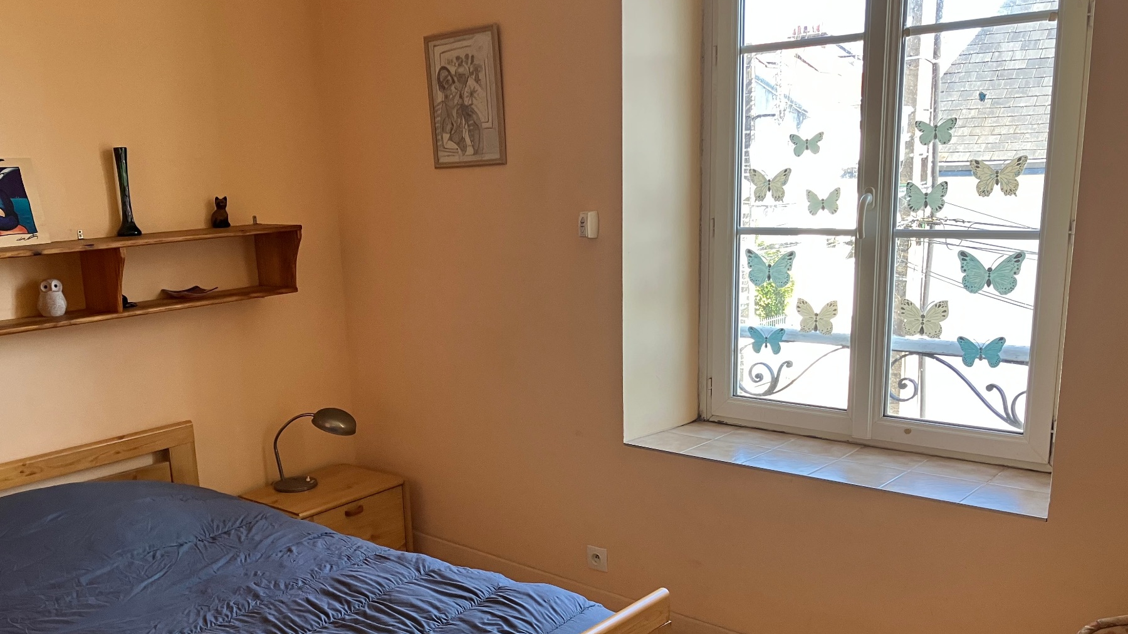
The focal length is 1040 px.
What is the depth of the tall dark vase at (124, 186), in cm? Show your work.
Endpoints: (123, 146), (128, 236)
Real span ≈ 27.9 cm
Span in pixels = √((128 - 123)² + (236 - 146)²) = 90 px
Distance = focal length × real span / span in pixels = 1040 × 27.9 / 90 = 322.4 cm
